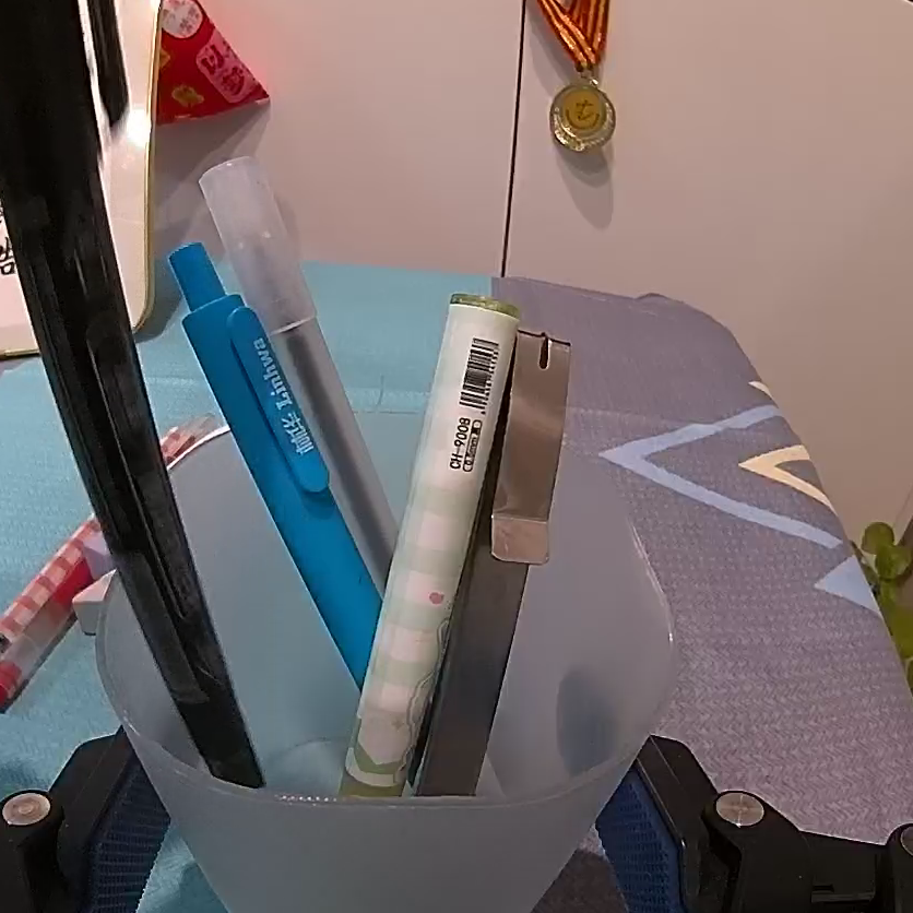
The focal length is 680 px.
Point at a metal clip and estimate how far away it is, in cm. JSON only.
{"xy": [499, 628], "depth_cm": 9.5}
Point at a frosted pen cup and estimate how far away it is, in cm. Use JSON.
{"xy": [390, 868], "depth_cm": 7.2}
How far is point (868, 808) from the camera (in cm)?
13.9
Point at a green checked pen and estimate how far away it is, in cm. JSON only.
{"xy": [434, 552], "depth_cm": 9.1}
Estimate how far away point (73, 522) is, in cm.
23.2
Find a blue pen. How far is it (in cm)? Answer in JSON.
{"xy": [281, 453], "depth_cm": 9.6}
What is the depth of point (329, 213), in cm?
61.1
